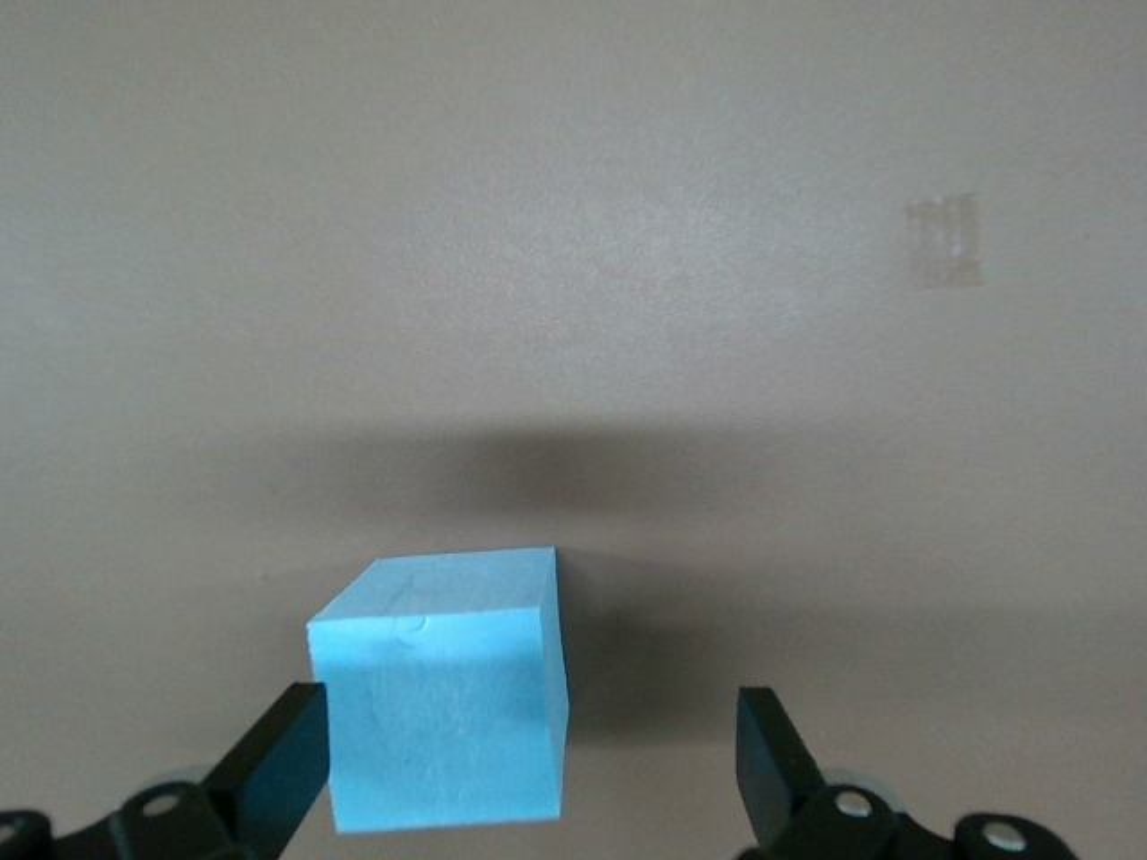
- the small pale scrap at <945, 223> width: 22mm
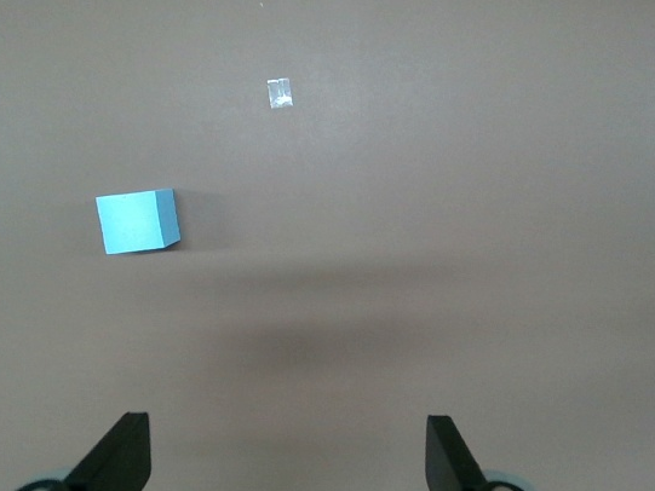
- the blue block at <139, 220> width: 76mm
